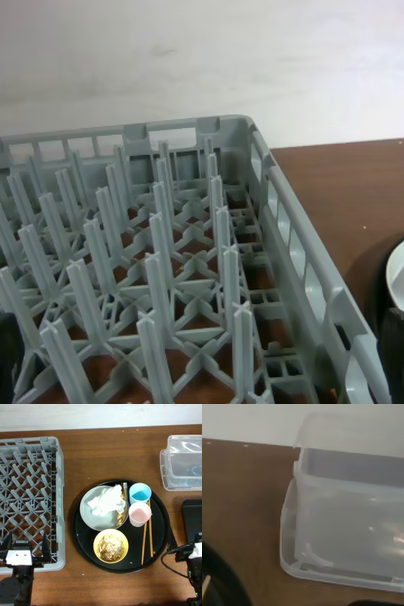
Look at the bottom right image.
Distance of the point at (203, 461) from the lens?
That's 54.8 centimetres.

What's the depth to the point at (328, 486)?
Around 30.4 centimetres.

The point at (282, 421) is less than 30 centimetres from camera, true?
no

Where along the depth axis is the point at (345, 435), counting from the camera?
The depth is 46.3 centimetres.

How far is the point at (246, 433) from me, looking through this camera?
The point at (246, 433) sits about 62.2 centimetres away.

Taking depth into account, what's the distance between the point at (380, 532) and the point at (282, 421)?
Close to 34.3 centimetres.

